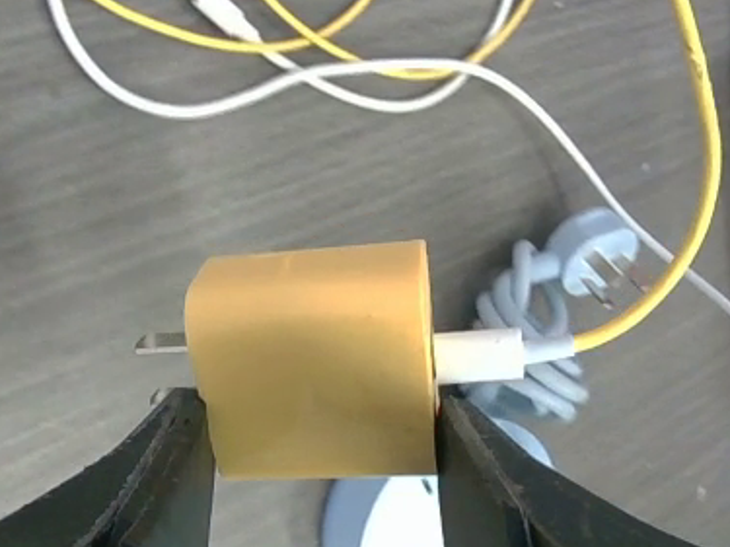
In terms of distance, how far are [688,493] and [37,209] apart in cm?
37.2

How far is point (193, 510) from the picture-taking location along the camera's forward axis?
0.114 metres

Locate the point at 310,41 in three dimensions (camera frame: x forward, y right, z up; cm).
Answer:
(26.4, -1.9, 7.9)

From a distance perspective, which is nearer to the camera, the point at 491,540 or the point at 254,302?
the point at 491,540

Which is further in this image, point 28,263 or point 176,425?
point 28,263

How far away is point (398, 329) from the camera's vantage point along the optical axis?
12.8 centimetres

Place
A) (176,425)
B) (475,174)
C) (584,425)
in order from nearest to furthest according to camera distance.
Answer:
(176,425) → (475,174) → (584,425)

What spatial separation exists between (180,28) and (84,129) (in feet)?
0.147

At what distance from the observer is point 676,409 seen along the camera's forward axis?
0.409 metres

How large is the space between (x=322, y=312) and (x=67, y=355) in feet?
0.463

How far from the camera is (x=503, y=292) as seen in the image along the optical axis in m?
0.303

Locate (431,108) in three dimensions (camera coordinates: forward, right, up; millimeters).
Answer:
(301, 25, 64)

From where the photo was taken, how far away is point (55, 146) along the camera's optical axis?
229mm

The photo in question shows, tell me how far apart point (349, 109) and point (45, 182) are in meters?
0.109

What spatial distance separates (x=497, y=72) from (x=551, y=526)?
0.261 m

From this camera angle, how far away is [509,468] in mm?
100

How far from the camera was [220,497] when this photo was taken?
273 millimetres

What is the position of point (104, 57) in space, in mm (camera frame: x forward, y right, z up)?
(233, -80, 66)

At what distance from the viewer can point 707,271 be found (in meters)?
0.407

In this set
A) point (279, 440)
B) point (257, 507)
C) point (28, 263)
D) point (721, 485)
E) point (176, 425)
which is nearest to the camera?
point (176, 425)

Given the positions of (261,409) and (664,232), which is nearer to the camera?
(261,409)

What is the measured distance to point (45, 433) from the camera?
237 mm

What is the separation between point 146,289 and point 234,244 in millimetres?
34
